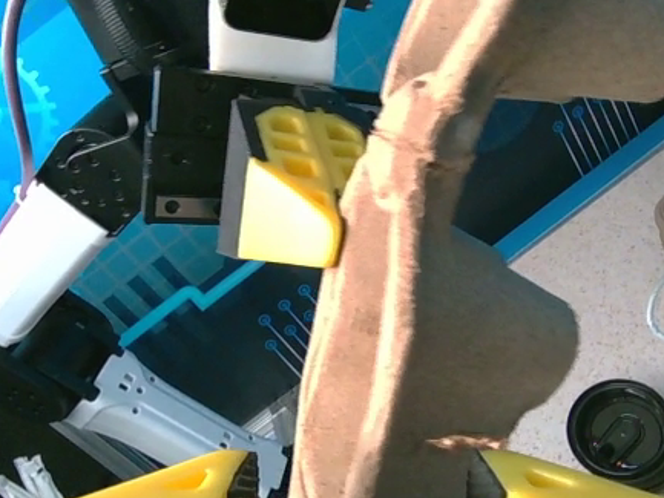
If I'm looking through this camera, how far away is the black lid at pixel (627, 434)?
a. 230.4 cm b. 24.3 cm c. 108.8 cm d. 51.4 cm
d
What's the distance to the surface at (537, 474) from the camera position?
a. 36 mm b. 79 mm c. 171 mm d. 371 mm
b
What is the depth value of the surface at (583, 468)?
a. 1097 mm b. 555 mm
b
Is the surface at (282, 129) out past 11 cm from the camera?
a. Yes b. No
a
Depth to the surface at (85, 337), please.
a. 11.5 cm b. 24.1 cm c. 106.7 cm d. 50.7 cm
d
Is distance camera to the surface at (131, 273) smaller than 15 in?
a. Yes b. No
b
